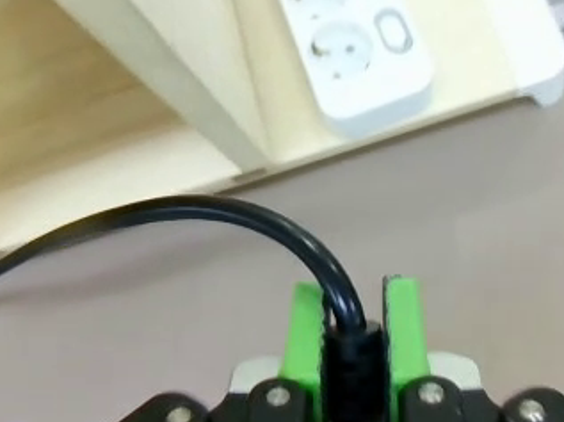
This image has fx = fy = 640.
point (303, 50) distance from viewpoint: 37 centimetres
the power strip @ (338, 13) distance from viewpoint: 37 centimetres
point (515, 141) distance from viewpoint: 42 centimetres
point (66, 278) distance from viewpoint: 47 centimetres
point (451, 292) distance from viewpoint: 41 centimetres
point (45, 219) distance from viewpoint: 40 centimetres
